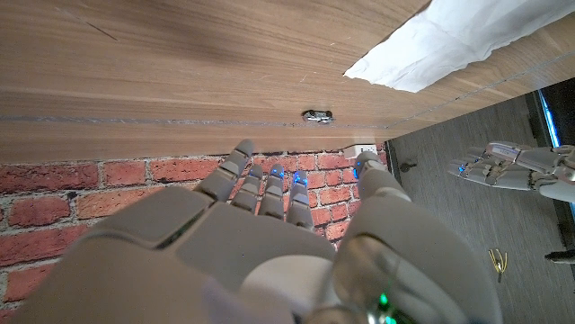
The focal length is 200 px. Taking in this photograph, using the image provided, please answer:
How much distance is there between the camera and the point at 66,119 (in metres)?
0.29

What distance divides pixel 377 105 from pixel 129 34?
0.43 metres

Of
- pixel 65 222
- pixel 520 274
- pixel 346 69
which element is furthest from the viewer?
pixel 520 274

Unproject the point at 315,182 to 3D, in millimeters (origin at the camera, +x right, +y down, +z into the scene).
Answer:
(102, 51, 828)

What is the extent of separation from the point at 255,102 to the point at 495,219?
200.5cm

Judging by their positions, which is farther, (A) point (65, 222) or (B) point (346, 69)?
(A) point (65, 222)

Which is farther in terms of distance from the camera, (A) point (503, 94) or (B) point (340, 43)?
(A) point (503, 94)

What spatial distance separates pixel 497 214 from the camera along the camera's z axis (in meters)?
1.48

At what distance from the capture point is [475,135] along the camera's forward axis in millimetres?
1548

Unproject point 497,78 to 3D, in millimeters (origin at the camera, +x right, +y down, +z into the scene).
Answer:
(420, -170, 408)

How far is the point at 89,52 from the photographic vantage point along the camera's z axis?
18.7cm

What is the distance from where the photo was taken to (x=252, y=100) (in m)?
0.33

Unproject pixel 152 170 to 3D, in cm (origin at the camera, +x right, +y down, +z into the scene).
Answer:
(-38.5, 0.4, 55.3)

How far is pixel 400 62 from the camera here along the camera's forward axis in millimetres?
285

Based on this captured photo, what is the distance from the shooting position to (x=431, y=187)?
1.82m

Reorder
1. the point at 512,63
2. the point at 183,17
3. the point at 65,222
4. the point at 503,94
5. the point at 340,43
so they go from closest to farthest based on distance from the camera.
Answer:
the point at 183,17 → the point at 340,43 → the point at 512,63 → the point at 65,222 → the point at 503,94

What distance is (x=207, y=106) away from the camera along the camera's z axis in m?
0.32

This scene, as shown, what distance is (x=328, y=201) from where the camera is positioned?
0.85 metres

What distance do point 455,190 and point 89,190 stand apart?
2.22 m

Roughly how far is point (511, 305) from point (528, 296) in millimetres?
129

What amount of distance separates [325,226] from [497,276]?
164.3cm

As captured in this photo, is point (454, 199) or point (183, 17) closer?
point (183, 17)

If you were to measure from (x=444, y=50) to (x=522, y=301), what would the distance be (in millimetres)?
2063
